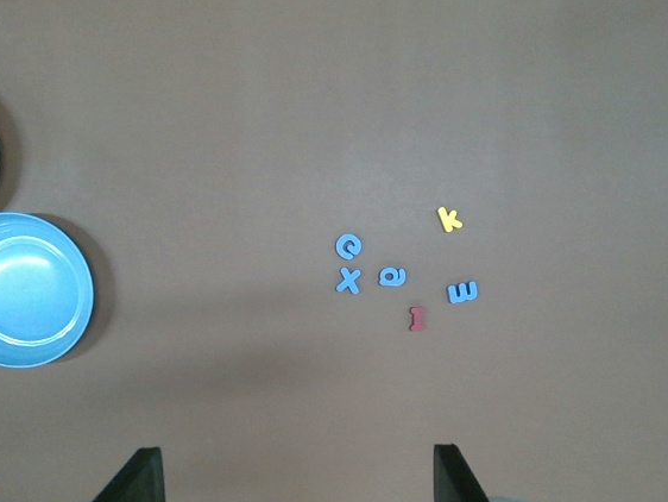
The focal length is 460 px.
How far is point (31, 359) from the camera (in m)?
0.59
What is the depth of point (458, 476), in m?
0.12
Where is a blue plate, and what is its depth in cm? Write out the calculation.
Pixel: (17, 290)
Opposite edges: (20, 213), (20, 366)
Size in pixels = 366 - 213 = 153 px
True size ≈ 19.6 cm
Depth = focal length * true size / size in pixels = 460 * 19.6 / 153 = 58.9 cm
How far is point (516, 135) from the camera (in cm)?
58.1
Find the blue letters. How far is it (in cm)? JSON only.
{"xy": [385, 273], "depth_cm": 59.8}
